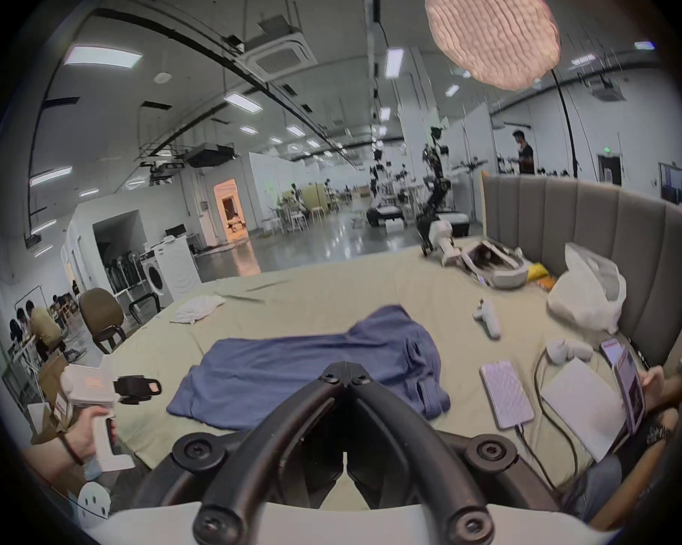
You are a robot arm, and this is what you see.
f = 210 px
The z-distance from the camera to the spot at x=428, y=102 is 435 centimetres.
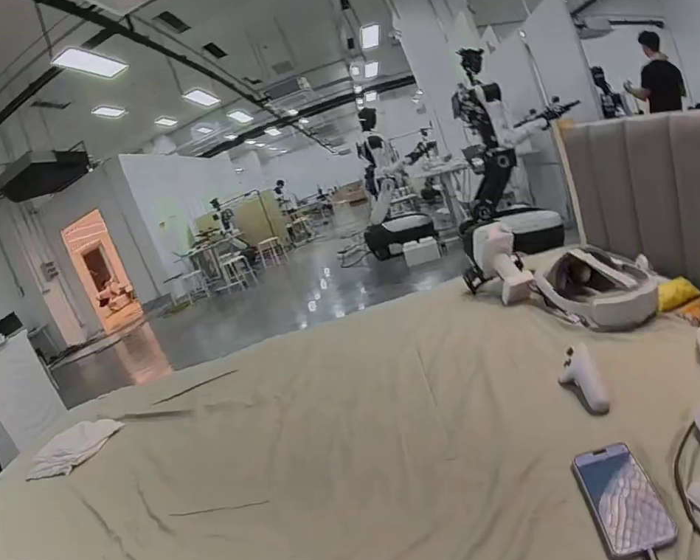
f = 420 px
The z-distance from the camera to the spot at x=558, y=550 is 31 centimetres.
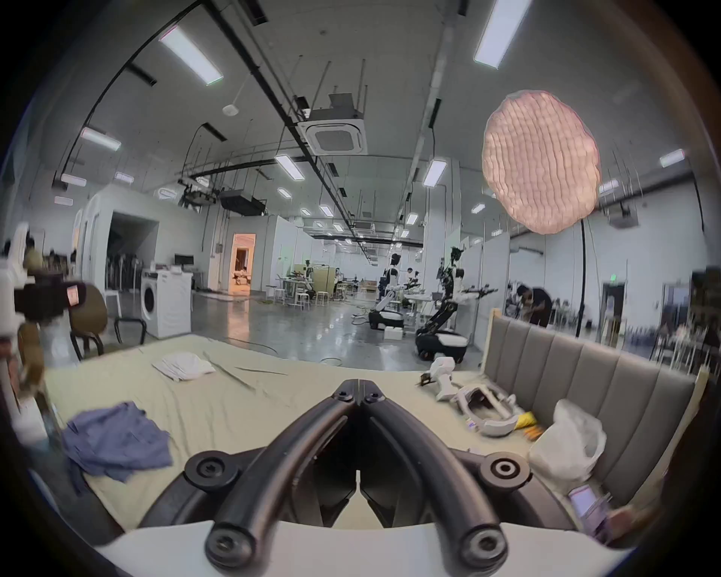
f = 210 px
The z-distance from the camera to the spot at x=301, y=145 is 361 centimetres.
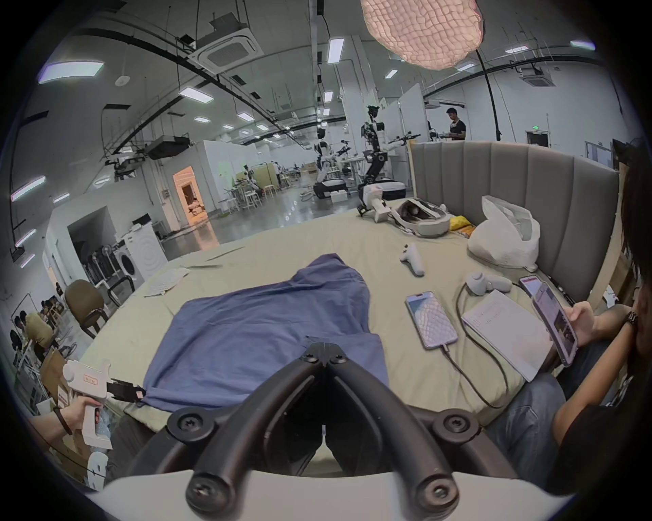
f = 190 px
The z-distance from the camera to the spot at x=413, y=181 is 111 centimetres.
